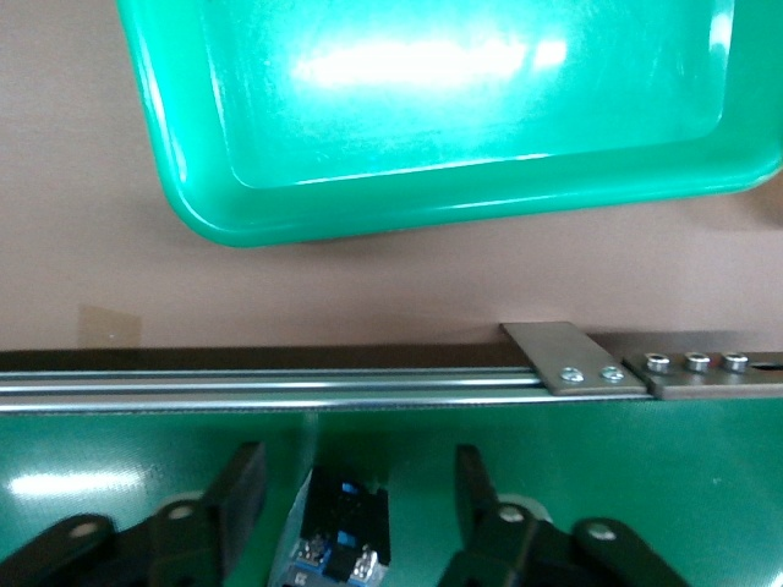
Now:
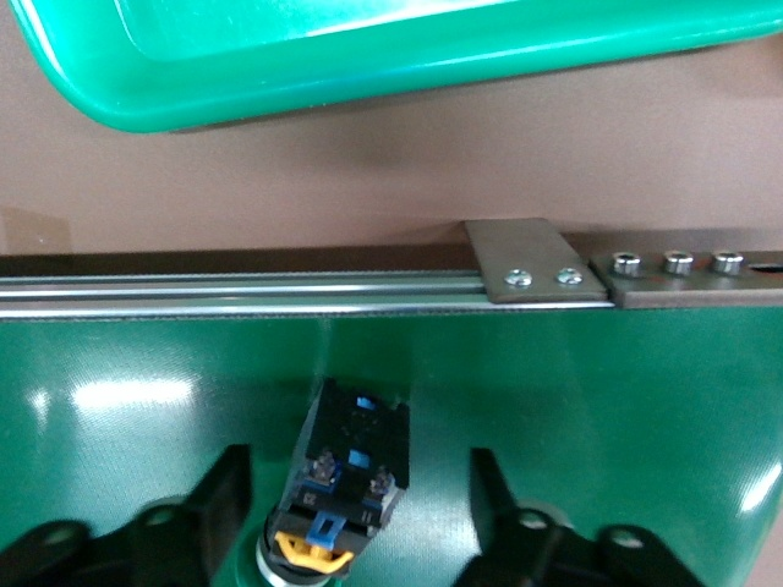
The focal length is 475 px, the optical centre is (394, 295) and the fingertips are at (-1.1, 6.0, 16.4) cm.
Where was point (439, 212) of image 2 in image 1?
[479, 315]
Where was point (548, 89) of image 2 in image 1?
[571, 222]
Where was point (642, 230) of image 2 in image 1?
[649, 332]
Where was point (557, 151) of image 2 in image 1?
[578, 267]
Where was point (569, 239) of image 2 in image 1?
[595, 339]
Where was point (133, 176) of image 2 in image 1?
[211, 281]
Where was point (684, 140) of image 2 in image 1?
[679, 261]
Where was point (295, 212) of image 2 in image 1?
[353, 314]
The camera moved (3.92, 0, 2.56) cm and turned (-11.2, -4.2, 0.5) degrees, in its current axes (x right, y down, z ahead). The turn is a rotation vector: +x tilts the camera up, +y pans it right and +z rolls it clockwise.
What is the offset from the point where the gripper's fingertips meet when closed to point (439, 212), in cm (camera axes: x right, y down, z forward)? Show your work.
Same point in image 1: (479, 315)
Lens distortion: small
Corrected for the turn = (479, 315) rotated by (11.2, 4.2, -0.5) degrees = (517, 220)
Disparity in x = 517 - 439 = 78 px
Pixels from centre = 517 - 394 = 123 px
Depth = (focal length * move right - pixels from centre * move ahead) / disparity = (475 * 3.92 - 123 * 2.56) / 78 = (1862 - 314.88) / 78 = 1547.12 / 78 = 19.8 cm
Right of the camera = (x - centre x) * depth / focal length = (439 - 394) * 19.8 / 475 = 1.9 cm
Down from the camera = (y - centre y) * depth / focal length = (212 - 295) * 19.8 / 475 = -3.5 cm
Offset = (right, down, depth) - fingertips = (1.9, -3.5, 19.8) - (-1.1, 6.0, 16.4) = (3.0, -9.5, 3.4) cm
Between the fingers? no
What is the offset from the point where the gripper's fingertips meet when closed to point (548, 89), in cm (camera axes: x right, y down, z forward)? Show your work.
Same point in image 1: (571, 222)
Lens distortion: small
Corrected for the turn = (571, 222) rotated by (11.2, 4.2, -0.5) degrees = (621, 117)
Disparity in x = 621 - 548 = 73 px
Pixels from centre = 621 - 394 = 227 px
Depth = (focal length * move right - pixels from centre * move ahead) / disparity = (475 * 3.92 - 227 * 2.56) / 73 = (1862 - 581.12) / 73 = 1280.88 / 73 = 17.5 cm
Right of the camera = (x - centre x) * depth / focal length = (548 - 394) * 17.5 / 475 = 5.7 cm
Down from the camera = (y - centre y) * depth / focal length = (89 - 295) * 17.5 / 475 = -7.6 cm
Offset = (right, down, depth) - fingertips = (5.7, -7.6, 17.5) - (-1.1, 6.0, 16.4) = (6.8, -13.6, 1.1) cm
Between the fingers? no
